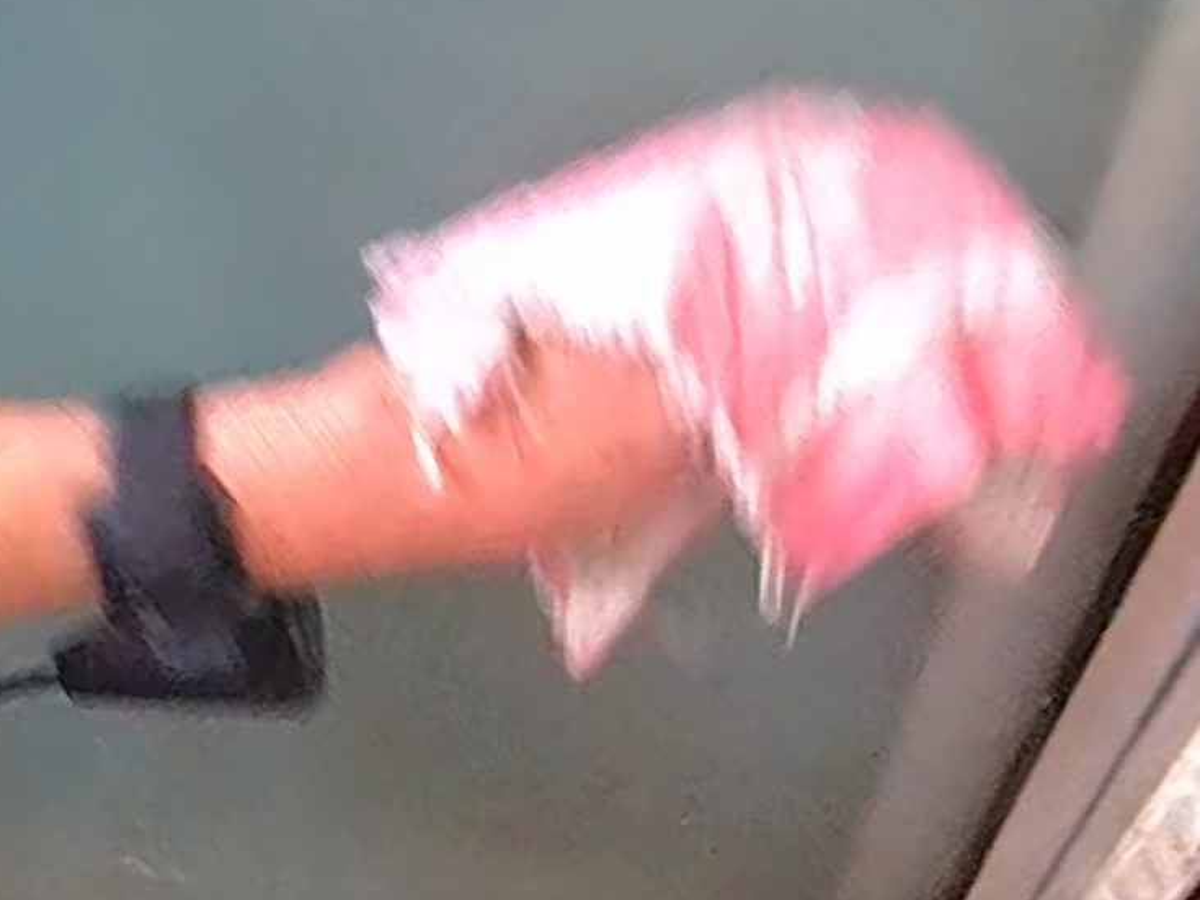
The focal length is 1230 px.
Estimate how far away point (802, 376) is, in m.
0.332
